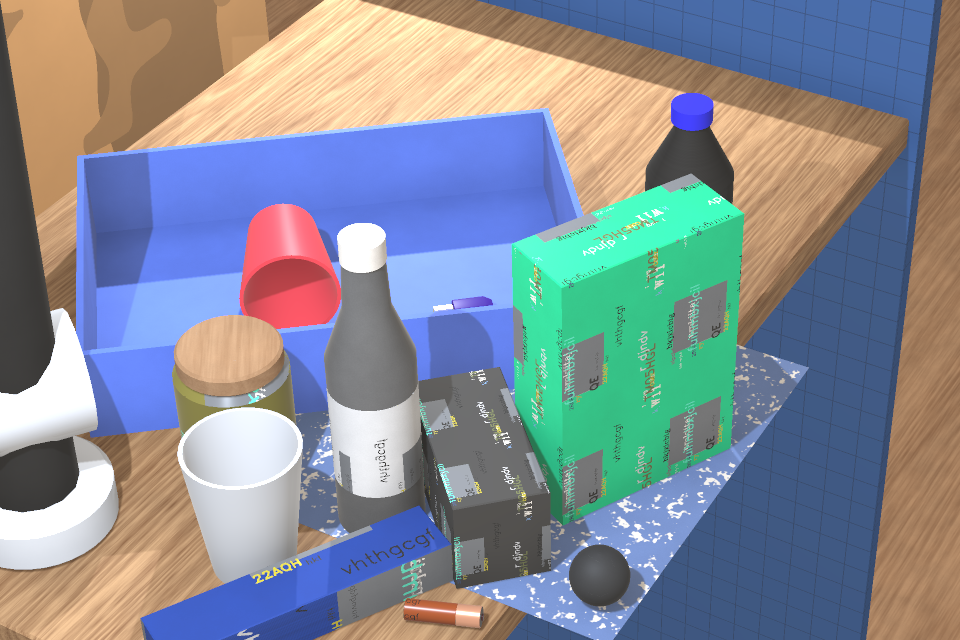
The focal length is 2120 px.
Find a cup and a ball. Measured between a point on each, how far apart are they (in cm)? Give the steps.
Cup: at (248, 512), depth ≈ 134.2 cm
Ball: at (599, 575), depth ≈ 134.9 cm
Gap across the image ≈ 22.7 cm
Depth gap = 134.9 − 134.2 = 0.7 cm
Total distance = √(gap across the image² + depth gap²) = √(22.7² + 0.7²) = 22.7 cm
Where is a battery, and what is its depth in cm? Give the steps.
Position in the image: (443, 613)
Opposite edges: (404, 608), (483, 617)
Size in the image = √((483 − 404)² + (617 − 608)²) = 80 px
True size ≈ 5.1 cm
Depth = focal length × true size / size in the image = 2120 × 5.1 / 80 = 135.2 cm
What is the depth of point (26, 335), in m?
1.318
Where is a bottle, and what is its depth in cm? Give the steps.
Position in the image: (372, 390)
Opposite edges: (326, 380), (417, 372)
Size in the image = √((417 − 326)² + (380 − 372)²) = 91 px
True size ≈ 5.8 cm
Depth = focal length × true size / size in the image = 2120 × 5.8 / 91 = 135.1 cm
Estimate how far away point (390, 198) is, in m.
1.744
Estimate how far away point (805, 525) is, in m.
2.166
